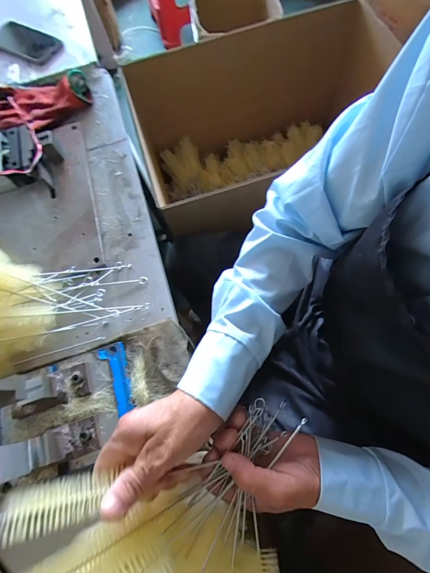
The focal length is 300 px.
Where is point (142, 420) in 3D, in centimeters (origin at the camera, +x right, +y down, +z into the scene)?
(-6.4, 12.1, 27.1)

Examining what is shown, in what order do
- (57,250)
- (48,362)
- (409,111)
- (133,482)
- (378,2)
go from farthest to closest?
(378,2) → (57,250) → (48,362) → (133,482) → (409,111)

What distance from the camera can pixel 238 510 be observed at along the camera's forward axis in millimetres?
304

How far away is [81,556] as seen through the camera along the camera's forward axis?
248mm

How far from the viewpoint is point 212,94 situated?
84.1 cm

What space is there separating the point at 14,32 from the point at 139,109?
289 millimetres

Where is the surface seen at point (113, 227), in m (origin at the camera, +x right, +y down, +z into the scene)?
(-0.171, -0.100, 0.517)

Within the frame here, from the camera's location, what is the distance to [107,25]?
1616mm

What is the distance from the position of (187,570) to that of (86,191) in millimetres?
534

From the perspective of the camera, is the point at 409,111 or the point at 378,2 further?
the point at 378,2

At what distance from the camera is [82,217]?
51.5 cm

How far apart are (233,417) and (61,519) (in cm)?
16.5

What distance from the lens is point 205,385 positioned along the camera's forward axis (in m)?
0.28

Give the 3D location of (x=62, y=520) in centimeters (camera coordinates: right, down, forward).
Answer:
(-12.1, 18.7, 24.3)

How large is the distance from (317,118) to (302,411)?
0.90 meters

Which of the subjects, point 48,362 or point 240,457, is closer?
point 240,457

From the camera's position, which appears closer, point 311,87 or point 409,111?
point 409,111

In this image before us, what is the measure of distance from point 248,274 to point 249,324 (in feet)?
0.19

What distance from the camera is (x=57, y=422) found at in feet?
1.24

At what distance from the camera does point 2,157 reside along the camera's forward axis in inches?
21.08

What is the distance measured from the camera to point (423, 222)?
0.21m

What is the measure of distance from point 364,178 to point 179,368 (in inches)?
12.57

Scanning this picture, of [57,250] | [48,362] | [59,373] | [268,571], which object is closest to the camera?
[268,571]
